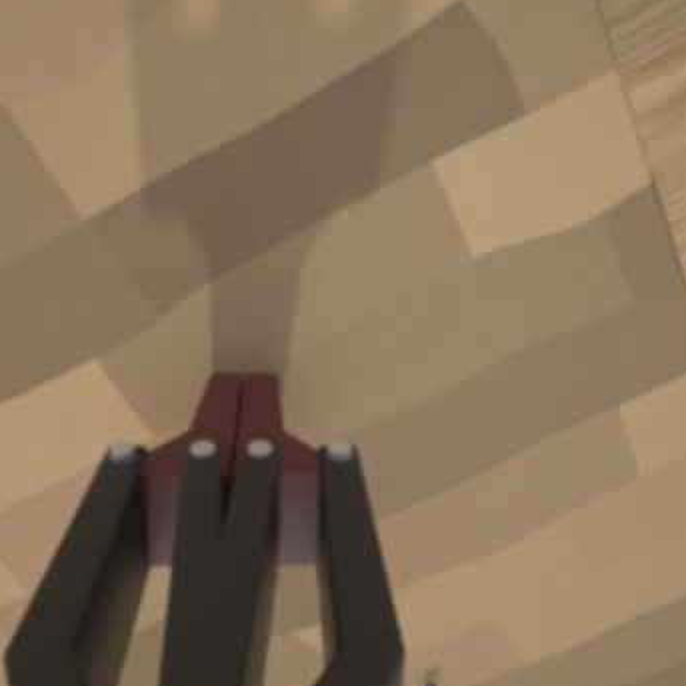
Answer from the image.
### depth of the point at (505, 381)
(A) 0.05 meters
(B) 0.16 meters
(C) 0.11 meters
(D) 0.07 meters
(B)

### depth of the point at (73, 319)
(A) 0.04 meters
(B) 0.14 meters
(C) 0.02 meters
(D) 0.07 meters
(B)

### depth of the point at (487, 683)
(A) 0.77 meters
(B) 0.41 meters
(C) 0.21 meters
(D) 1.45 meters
(C)

